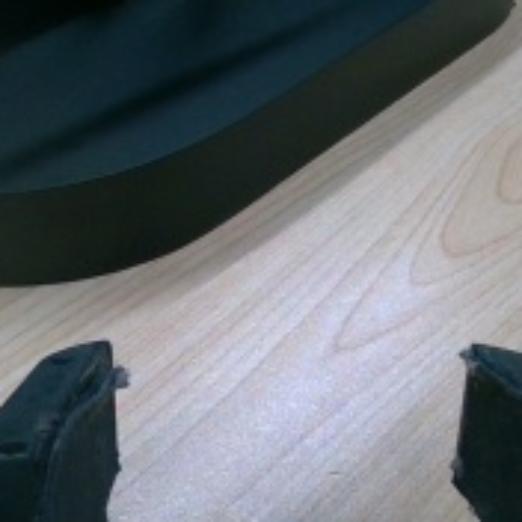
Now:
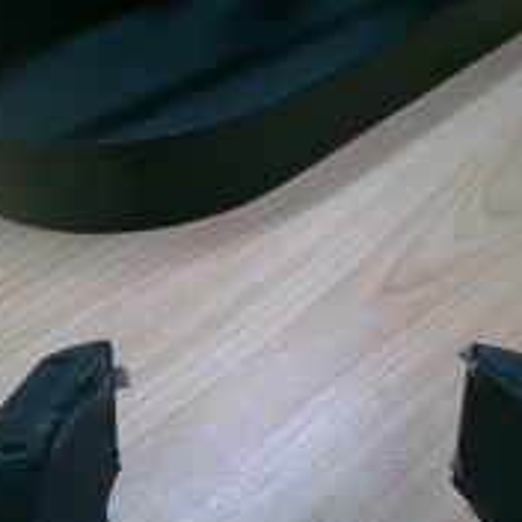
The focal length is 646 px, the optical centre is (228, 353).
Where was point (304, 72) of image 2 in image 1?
[247, 92]
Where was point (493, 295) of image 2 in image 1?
[455, 350]
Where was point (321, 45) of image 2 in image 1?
[266, 61]
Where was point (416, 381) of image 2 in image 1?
[372, 458]
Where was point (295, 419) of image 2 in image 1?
[235, 511]
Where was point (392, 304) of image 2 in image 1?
[345, 364]
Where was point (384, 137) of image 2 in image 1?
[334, 166]
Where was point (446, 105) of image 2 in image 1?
[400, 127]
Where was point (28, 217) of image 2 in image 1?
out of view
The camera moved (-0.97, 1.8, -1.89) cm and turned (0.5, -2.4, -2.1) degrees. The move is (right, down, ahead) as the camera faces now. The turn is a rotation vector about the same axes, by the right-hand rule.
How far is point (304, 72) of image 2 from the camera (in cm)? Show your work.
Match in image 1: (247, 92)
Lens distortion: small
Corrected for the turn = (247, 92) rotated by (-0.5, 2.4, 2.1) degrees = (283, 99)
Shift in y = 99 - 72 = 27 px
Pixels from centre = 99 - 353 = -254 px
Depth = (focal length · move down - pixels from centre · move ahead) / shift = (646 · 1.8 - (-254) · (-1.89)) / 27 = (1162.8 - 480.06) / 27 = 682.74 / 27 = 25.3 cm
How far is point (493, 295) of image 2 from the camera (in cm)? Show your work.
Match in image 1: (455, 350)
Lens distortion: small
Corrected for the turn = (455, 350) rotated by (-0.5, 2.4, 2.1) degrees = (486, 365)
Shift in y = 365 - 295 = 70 px
Pixels from centre = 365 - 353 = 12 px
Depth = (focal length · move down - pixels from centre · move ahead) / shift = (646 · 1.8 - 12 · (-1.89)) / 70 = (1162.8 - (-22.68)) / 70 = 1185.48 / 70 = 16.9 cm
